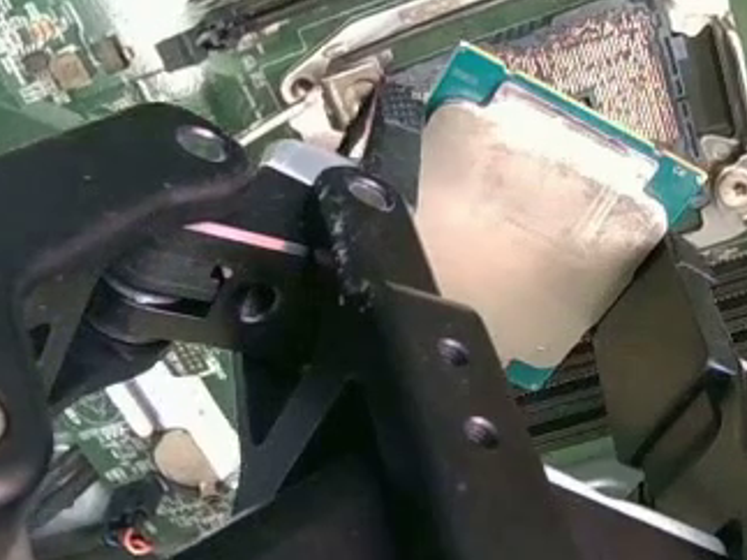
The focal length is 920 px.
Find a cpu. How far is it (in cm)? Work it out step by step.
Location: (546, 239)
Edges: (426, 101), (621, 290)
Size in the image = sqrt((621 - 426)^2 + (290 - 101)^2) = 272 px
True size: about 4.5 cm
Depth = focal length * true size / size in the image = 920 * 4.5 / 272 = 15.2 cm
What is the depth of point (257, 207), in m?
0.109
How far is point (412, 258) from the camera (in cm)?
10.5
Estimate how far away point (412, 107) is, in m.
0.137
